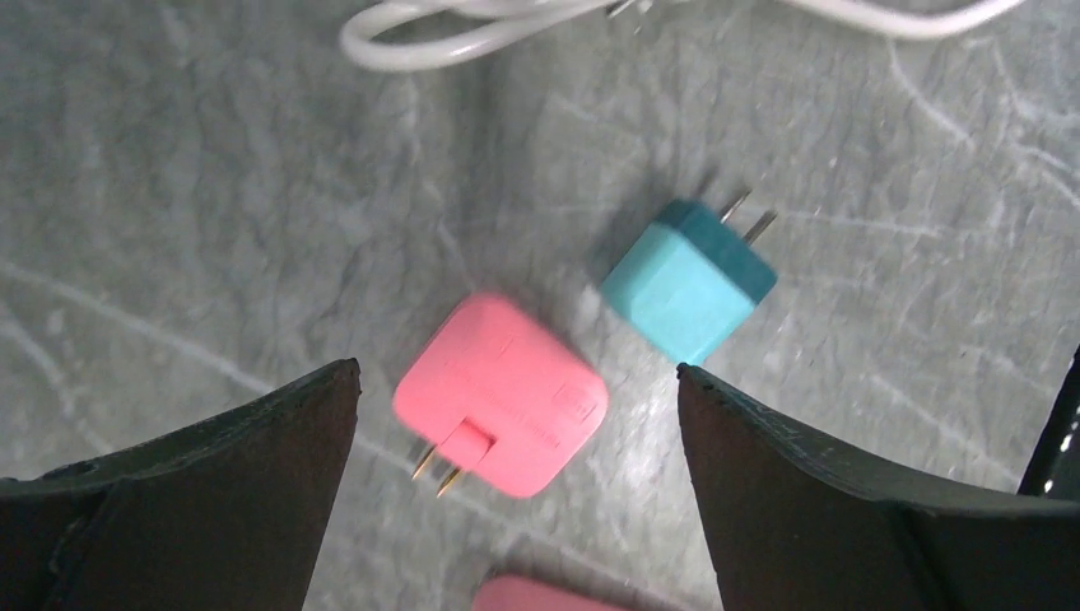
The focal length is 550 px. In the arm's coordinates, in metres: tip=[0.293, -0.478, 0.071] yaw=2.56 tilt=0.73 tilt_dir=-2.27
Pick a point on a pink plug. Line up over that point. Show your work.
Pink plug: at (501, 407)
Where the gripper would land: (510, 342)
Offset right in the image ≈ -0.003 m
Offset up in the image ≈ -0.022 m
Image right, in the arm's axes = (cos(yaw), sin(yaw)) = (cos(2.56), sin(2.56)) = (-0.836, 0.549)
Image up, in the arm's axes = (-sin(yaw), cos(yaw)) = (-0.549, -0.836)
Move = offset right × image right + offset up × image up = -0.003 × (-0.836, 0.549) + (-0.022) × (-0.549, -0.836) = (0.015, 0.017) m
Goal = tip + move = (0.293, -0.478) + (0.015, 0.017) = (0.308, -0.461) m
Distance to move = √(0.015² + 0.017²) = 0.023 m
Already lined up (within 0.02 m)? 0.023 ≥ 0.02, so no
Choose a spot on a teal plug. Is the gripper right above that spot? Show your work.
Teal plug: at (689, 284)
Where the gripper would land: (510, 342)
Offset right in the image ≈ 0.057 m
Offset up in the image ≈ 0.021 m
Image right, in the arm's axes = (cos(yaw), sin(yaw)) = (cos(2.56), sin(2.56)) = (-0.836, 0.549)
Image up, in the arm's axes = (-sin(yaw), cos(yaw)) = (-0.549, -0.836)
Move = offset right × image right + offset up × image up = 0.057 × (-0.836, 0.549) + 0.021 × (-0.549, -0.836) = (-0.059, 0.014) m
Goal = tip + move = (0.293, -0.478) + (-0.059, 0.014) = (0.234, -0.464) m
Distance to move = √((-0.059)² + 0.014²) = 0.061 m
Lined up (within 0.02 m)? 0.061 ≥ 0.02, so no
